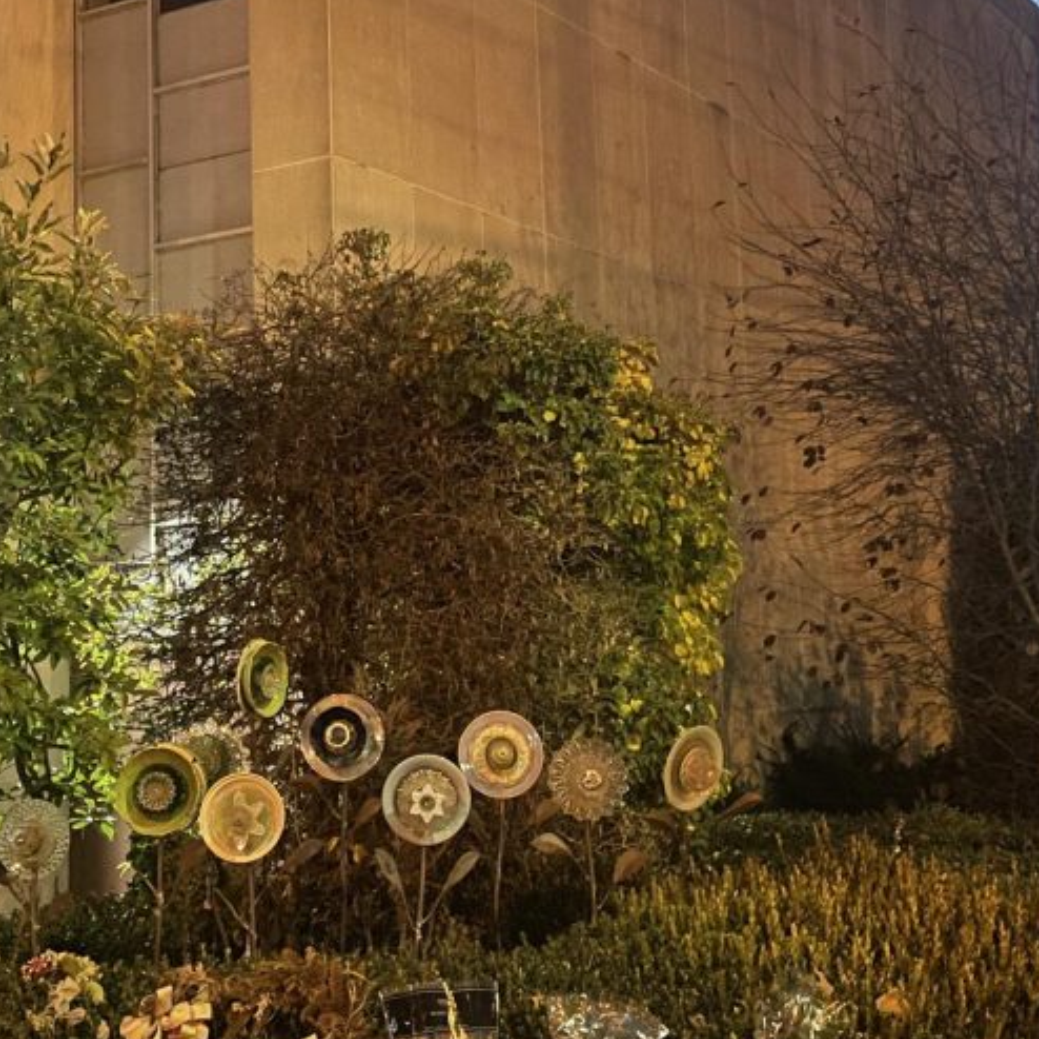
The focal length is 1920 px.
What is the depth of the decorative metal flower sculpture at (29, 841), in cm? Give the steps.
Endpoints: (31, 798), (31, 884)
True size: about 31.6 cm
Apparent size = 884 - 798 = 86 px
Depth = focal length * true size / apparent size = 1920 * 31.6 / 86 = 705.5 cm
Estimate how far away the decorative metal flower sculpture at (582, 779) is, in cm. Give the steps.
Endpoints: (585, 735), (585, 823)
True size: about 32.8 cm
Apparent size = 823 - 735 = 88 px
Depth = focal length * true size / apparent size = 1920 * 32.8 / 88 = 715.6 cm
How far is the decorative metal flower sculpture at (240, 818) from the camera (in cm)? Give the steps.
Endpoints: (240, 771), (240, 866)
True size: about 32.4 cm
Apparent size = 866 - 771 = 95 px
Depth = focal length * true size / apparent size = 1920 * 32.4 / 95 = 654.8 cm
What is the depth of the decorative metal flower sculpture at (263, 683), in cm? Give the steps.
Endpoints: (262, 639), (263, 719)
True size: about 33.1 cm
Apparent size = sqrt((263 - 262)^2 + (719 - 639)^2) = 80 px
Depth = focal length * true size / apparent size = 1920 * 33.1 / 80 = 794.4 cm
